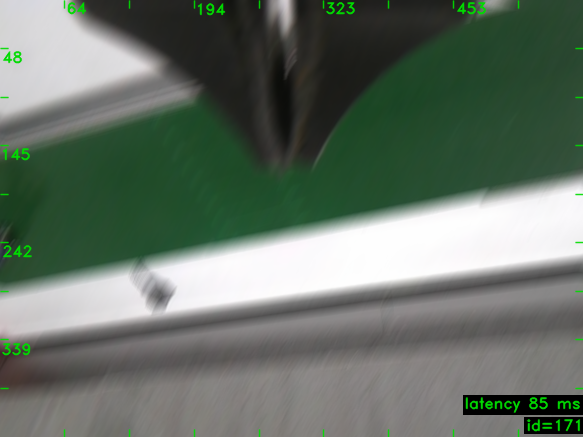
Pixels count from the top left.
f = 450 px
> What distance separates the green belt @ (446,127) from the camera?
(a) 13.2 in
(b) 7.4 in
a
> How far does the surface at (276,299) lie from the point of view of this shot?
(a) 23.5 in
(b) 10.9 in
a
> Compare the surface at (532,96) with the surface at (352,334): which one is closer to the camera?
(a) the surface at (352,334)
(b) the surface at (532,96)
b
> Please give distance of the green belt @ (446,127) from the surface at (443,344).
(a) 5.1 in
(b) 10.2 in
b
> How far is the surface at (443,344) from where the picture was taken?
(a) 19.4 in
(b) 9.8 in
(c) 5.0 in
a
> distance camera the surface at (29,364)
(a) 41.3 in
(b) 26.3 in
b
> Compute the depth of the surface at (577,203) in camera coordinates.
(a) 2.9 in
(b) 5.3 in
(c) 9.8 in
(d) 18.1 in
d
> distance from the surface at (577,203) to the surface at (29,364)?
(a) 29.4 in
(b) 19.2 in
a
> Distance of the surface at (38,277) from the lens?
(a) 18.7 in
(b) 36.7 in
a
